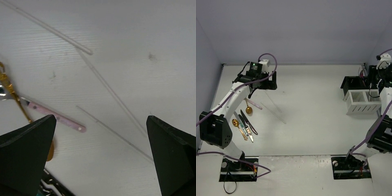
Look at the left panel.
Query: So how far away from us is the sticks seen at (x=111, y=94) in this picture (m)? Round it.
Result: 0.32 meters, roughly.
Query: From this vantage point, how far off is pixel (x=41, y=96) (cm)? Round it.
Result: Roughly 31 centimeters.
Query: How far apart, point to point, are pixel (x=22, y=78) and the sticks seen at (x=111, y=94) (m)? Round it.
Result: approx 0.17 meters
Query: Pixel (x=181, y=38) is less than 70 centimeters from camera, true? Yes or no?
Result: yes
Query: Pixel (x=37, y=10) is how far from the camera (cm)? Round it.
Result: Its depth is about 29 centimeters.
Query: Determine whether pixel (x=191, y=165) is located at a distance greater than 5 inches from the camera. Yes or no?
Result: no
